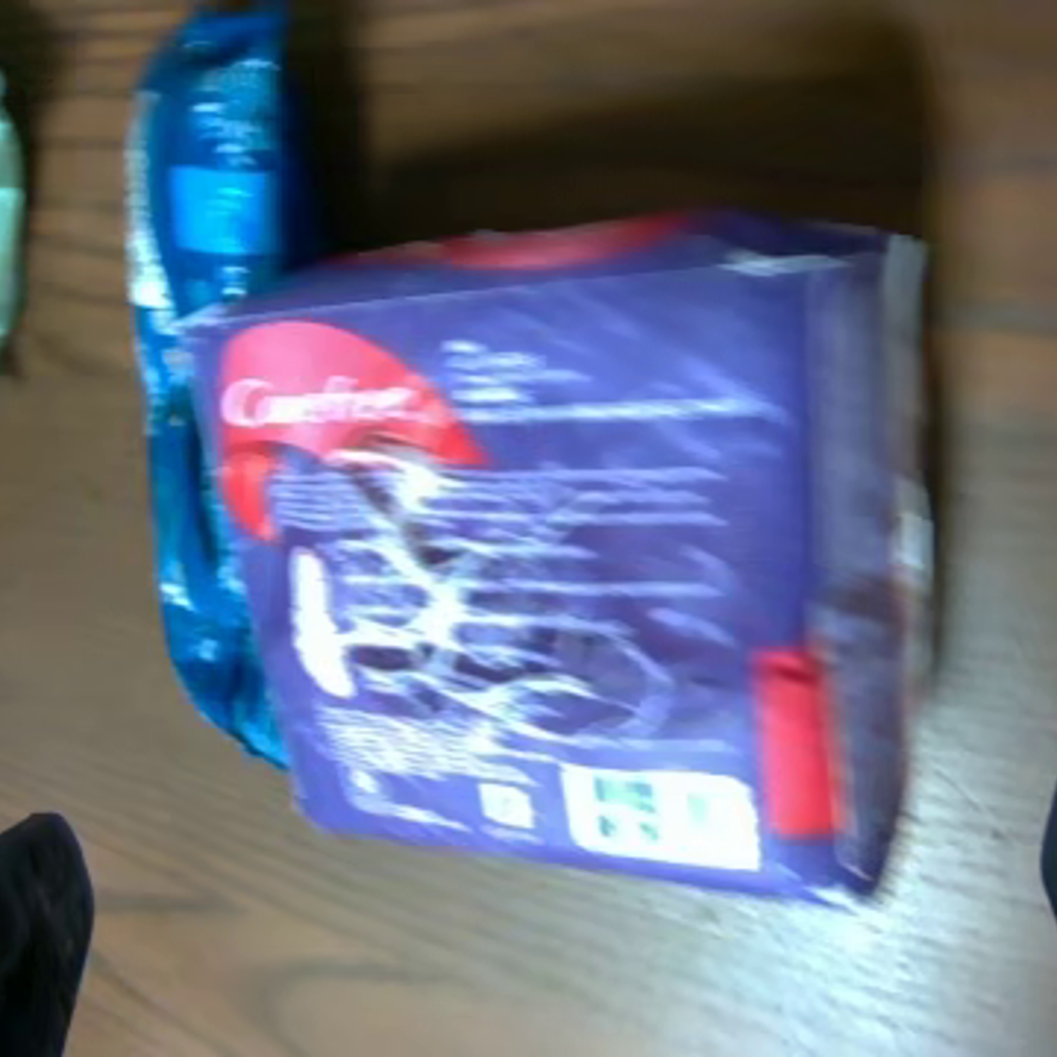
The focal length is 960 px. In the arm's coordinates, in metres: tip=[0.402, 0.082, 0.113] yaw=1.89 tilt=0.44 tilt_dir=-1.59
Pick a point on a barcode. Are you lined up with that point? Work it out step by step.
Barcode: at (673, 817)
Spot straight below the gripper: (714, 628)
Error right in the image ≈ -0.006 m
Error up in the image ≈ -0.039 m
Image right, in the arm's axes = (cos(yaw), sin(yaw)) = (cos(1.89), sin(1.89)) = (-0.314, 0.949)
Image up, in the arm's axes = (-sin(yaw), cos(yaw)) = (-0.949, -0.314)
Move = error right × image right + error up × image up = -0.006 × (-0.314, 0.949) + (-0.039) × (-0.949, -0.314) = (0.039, 0.007) m
Target = tip + move = (0.402, 0.082) + (0.039, 0.007) = (0.441, 0.089) m
Distance to move = √(0.039² + 0.007²) = 0.040 m
Lined up (within 0.02 m)? 0.040 ≥ 0.02, so no
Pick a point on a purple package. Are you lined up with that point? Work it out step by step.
Purple package: at (562, 438)
Spot straight below the gripper: (714, 628)
Error right in the image ≈ -0.026 m
Error up in the image ≈ 0.030 m
Image right, in the arm's axes = (cos(yaw), sin(yaw)) = (cos(1.89), sin(1.89)) = (-0.314, 0.949)
Image up, in the arm's axes = (-sin(yaw), cos(yaw)) = (-0.949, -0.314)
Move = error right × image right + error up × image up = -0.026 × (-0.314, 0.949) + 0.030 × (-0.949, -0.314) = (-0.020, -0.034) m
Target = tip + move = (0.402, 0.082) + (-0.020, -0.034) = (0.382, 0.048) m
Distance to move = √((-0.020)² + (-0.034)²) = 0.039 m
Lined up (within 0.02 m)? 0.039 ≥ 0.02, so no
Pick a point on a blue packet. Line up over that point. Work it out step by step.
Blue packet: at (215, 204)
Spot straight below the gripper: (714, 628)
Error right in the image ≈ -0.113 m
Error up in the image ≈ 0.068 m
Image right, in the arm's axes = (cos(yaw), sin(yaw)) = (cos(1.89), sin(1.89)) = (-0.314, 0.949)
Image up, in the arm's axes = (-sin(yaw), cos(yaw)) = (-0.949, -0.314)
Move = error right × image right + error up × image up = -0.113 × (-0.314, 0.949) + 0.068 × (-0.949, -0.314) = (-0.029, -0.129) m
Target = tip + move = (0.402, 0.082) + (-0.029, -0.129) = (0.373, -0.047) m
Distance to move = √((-0.029)² + (-0.129)²) = 0.132 m
Lined up already (within 0.02 m)? 0.132 ≥ 0.02, so no
